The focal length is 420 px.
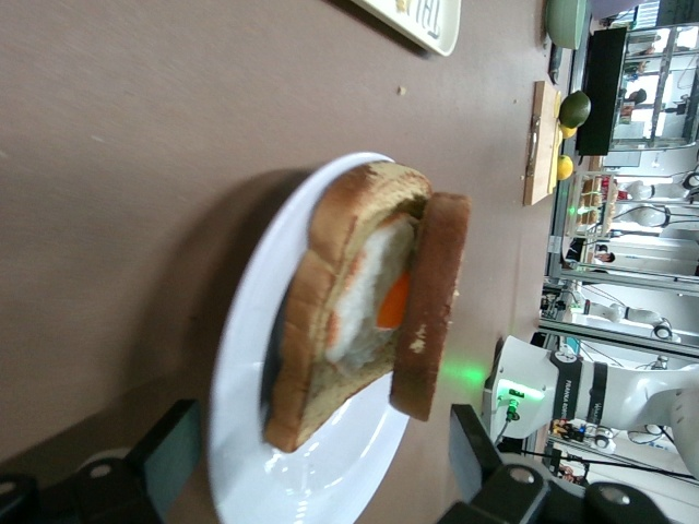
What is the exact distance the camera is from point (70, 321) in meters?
0.133

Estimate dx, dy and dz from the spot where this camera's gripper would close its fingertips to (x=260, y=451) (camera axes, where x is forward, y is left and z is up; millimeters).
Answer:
(22, 31, -20)

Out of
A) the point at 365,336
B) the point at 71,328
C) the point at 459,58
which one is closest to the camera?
the point at 71,328

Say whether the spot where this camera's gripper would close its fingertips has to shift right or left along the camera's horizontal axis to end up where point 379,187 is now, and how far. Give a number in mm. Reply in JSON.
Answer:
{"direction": "right", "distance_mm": 22}

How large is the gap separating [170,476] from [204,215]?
0.097 metres

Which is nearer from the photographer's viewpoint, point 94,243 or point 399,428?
point 94,243

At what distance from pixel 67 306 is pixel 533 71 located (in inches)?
33.24

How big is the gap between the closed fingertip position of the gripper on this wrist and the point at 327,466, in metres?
0.100

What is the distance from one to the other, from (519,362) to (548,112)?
0.526 m

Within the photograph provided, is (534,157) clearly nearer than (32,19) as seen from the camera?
No

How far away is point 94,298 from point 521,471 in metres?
0.138

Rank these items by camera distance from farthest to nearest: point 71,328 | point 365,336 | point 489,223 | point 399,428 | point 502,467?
point 489,223 > point 399,428 > point 365,336 > point 71,328 > point 502,467

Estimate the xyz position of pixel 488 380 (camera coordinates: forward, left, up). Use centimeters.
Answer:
(78.9, -25.4, -21.3)

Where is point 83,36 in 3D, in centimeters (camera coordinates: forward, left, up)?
(12.6, 8.1, 6.9)

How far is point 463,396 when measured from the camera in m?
0.623

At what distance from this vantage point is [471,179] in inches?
19.87

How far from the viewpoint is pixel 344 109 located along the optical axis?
0.252 m

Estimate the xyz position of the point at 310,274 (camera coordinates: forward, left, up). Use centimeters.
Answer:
(18.4, 1.8, -0.3)

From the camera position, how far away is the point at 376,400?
0.297 meters

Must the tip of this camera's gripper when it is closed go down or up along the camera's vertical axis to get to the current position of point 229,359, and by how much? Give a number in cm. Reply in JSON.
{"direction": "up", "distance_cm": 2.9}

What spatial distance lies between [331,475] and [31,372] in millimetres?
175

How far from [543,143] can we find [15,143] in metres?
0.933

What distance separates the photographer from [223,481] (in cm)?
16.0

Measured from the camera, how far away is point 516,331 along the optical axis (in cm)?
99.3

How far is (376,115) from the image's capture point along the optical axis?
286 millimetres

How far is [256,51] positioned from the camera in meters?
0.186

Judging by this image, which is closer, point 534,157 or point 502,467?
point 502,467
